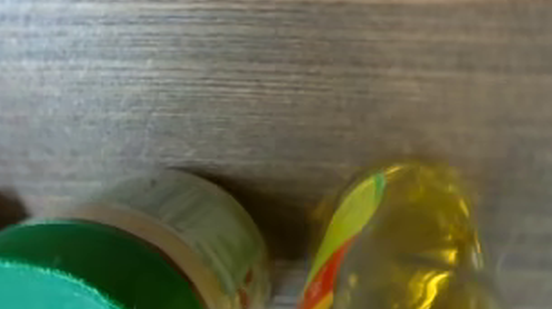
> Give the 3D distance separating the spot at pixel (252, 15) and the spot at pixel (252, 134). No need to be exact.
4 centimeters.
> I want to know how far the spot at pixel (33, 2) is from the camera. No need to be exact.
20 centimeters.
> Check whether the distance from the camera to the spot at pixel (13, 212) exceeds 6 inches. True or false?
True.
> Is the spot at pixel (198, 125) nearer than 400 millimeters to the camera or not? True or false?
True.
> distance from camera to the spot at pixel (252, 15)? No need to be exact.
19 centimeters.
